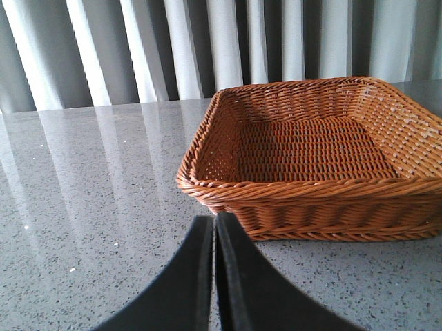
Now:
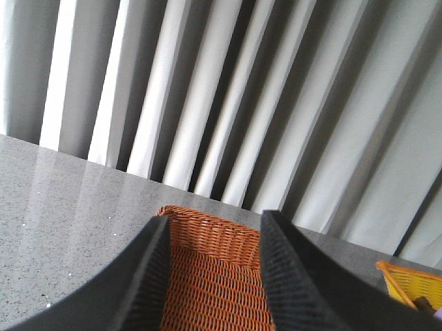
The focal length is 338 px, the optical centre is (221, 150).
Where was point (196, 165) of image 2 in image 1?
[242, 60]
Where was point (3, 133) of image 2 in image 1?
[60, 108]
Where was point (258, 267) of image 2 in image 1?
[343, 114]
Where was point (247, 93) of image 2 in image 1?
out of view
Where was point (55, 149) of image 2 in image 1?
[109, 104]
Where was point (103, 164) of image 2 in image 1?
[155, 100]
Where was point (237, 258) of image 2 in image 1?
[316, 112]
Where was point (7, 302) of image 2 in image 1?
[102, 197]
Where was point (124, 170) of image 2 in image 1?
[178, 101]
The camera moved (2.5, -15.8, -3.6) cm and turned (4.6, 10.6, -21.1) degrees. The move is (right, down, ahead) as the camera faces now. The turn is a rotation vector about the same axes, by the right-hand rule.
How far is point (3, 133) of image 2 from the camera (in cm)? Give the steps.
In image 1: (60, 108)
Lens distortion: small
Corrected for the turn = (60, 108) rotated by (-4.6, -10.6, 21.1) degrees = (4, 60)
Shift in y = 60 - 133 = -73 px
Pixels from centre = 60 - 150 = -90 px
Depth = (focal length · move down - pixels from centre · move ahead) / shift = (338 · (-15.8) - (-90) · (-3.6)) / (-73) = (-5340.4 - 324) / (-73) = -5664.4 / (-73) = 77.6 cm
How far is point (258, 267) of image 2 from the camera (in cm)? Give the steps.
In image 1: (343, 114)
Lens distortion: small
Corrected for the turn = (343, 114) rotated by (-4.6, -10.6, 21.1) degrees = (277, 175)
Shift in y = 175 - 267 = -92 px
Pixels from centre = 175 - 150 = 25 px
Depth = (focal length · move down - pixels from centre · move ahead) / shift = (338 · (-15.8) - 25 · (-3.6)) / (-92) = (-5340.4 - (-90)) / (-92) = -5250.4 / (-92) = 57.1 cm
